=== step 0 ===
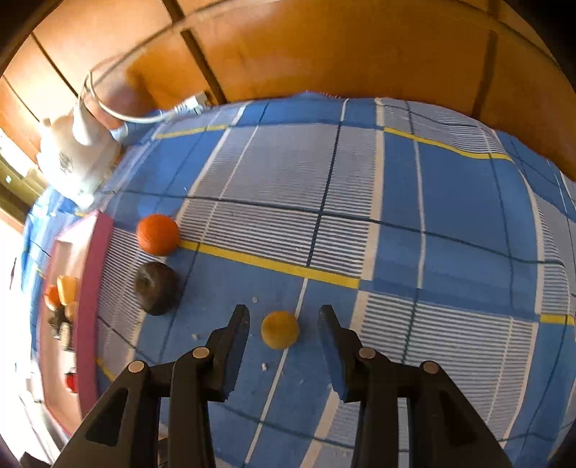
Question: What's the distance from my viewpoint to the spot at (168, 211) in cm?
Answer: 20.6 cm

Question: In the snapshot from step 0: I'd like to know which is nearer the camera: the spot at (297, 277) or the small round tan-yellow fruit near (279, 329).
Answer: The small round tan-yellow fruit near (279, 329)

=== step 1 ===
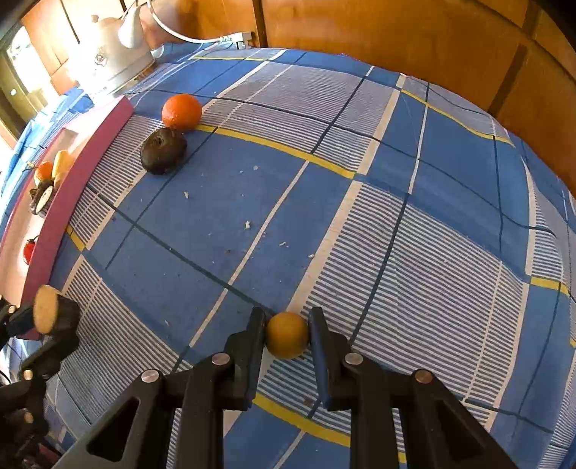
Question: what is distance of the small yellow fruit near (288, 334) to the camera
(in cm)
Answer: 10.4 cm

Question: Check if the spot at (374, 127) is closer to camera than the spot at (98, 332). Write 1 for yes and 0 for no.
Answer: 0

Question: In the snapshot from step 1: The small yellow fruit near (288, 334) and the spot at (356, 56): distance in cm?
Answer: 37.6 cm

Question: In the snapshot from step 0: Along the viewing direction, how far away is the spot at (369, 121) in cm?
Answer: 18.8 cm

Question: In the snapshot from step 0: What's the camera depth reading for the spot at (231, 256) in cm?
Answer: 16.9 cm

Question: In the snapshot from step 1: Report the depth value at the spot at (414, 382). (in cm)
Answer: 6.1 cm

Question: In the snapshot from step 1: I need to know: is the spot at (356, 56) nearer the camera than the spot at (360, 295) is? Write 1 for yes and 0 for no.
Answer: 0

